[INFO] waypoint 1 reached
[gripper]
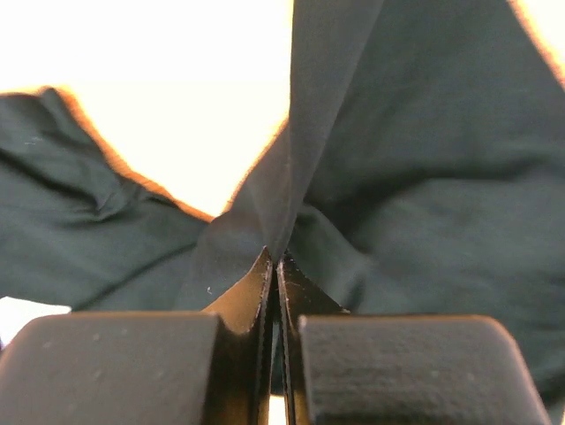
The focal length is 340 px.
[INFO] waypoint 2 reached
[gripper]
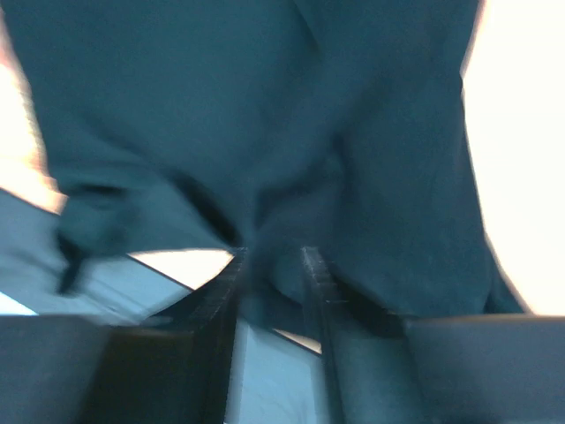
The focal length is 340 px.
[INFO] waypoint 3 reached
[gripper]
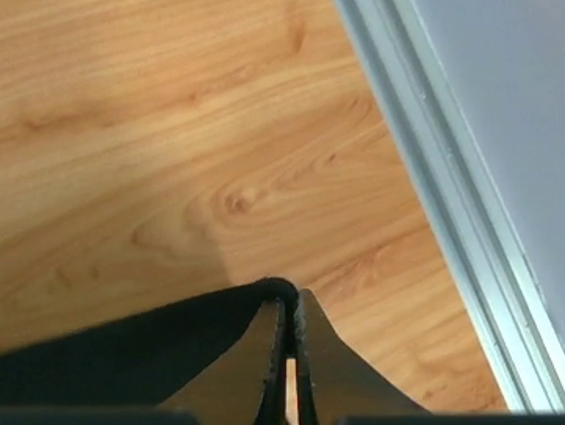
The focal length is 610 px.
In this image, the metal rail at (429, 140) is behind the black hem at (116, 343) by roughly 69 millimeters.
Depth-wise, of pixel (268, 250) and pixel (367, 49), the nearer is pixel (268, 250).
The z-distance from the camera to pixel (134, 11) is 282 millimeters.
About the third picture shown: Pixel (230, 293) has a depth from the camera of 265 millimeters.
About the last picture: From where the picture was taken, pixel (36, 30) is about 271 millimeters away.
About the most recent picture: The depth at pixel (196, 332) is 258 millimeters.
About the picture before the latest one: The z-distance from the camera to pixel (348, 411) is 64 millimeters.
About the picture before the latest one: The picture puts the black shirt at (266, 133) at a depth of 238 millimeters.
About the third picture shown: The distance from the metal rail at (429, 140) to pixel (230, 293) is 136 millimeters.
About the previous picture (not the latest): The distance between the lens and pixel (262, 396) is 302 millimeters.
